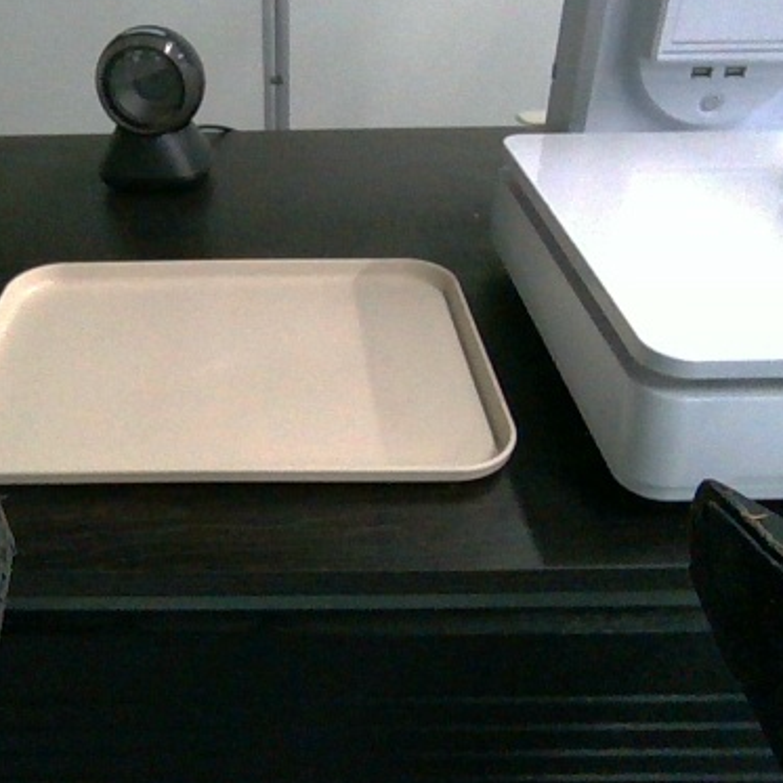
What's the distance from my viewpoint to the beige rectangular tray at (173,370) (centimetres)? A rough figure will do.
50 cm.
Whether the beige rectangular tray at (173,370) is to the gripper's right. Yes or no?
No.
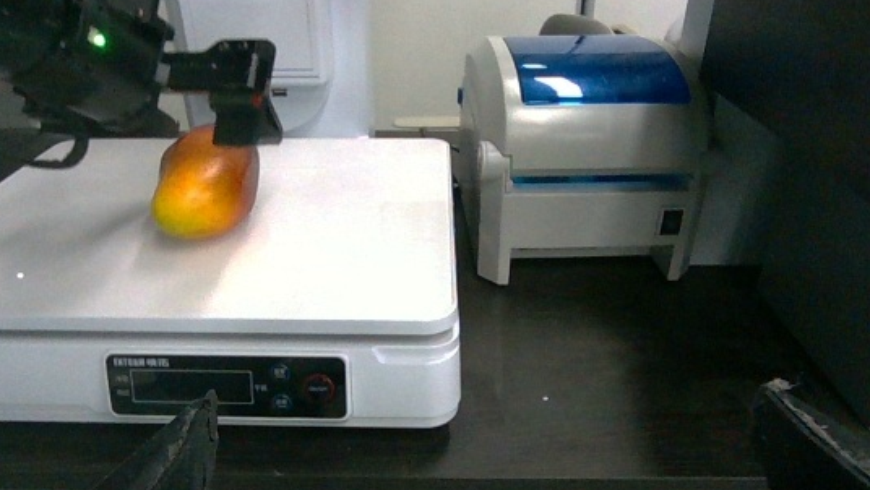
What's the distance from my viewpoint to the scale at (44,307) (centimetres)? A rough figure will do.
36 cm.
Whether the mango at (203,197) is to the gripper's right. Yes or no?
No.
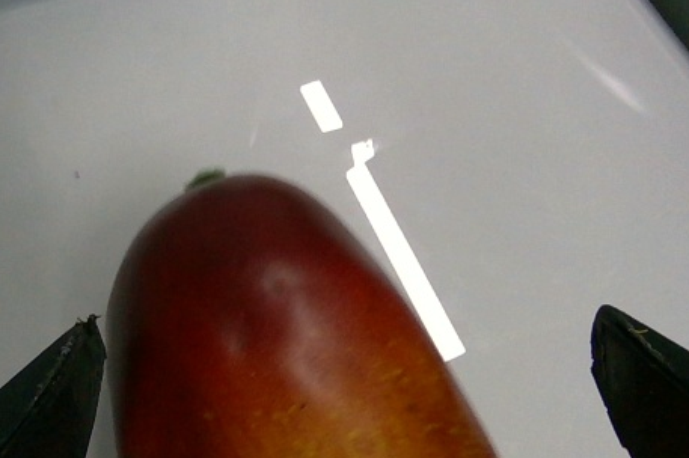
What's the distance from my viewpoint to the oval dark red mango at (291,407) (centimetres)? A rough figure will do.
9 cm.
